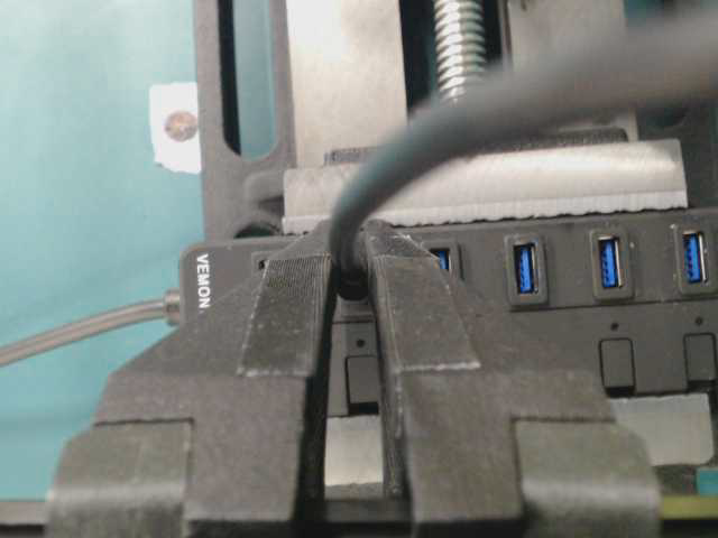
Question: Next, the distance between pixel 82,284 and pixel 218,96. (in mm) Roughly is fine. Return JSON.
Answer: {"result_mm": 76}

Question: Find the depth of pixel 552,324. (in mm) Roughly is fine. Return JSON.
Answer: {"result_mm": 179}

Question: I want to know how far pixel 494,62 is from the camera. (in mm) Roughly is fine. Return JSON.
Answer: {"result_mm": 223}

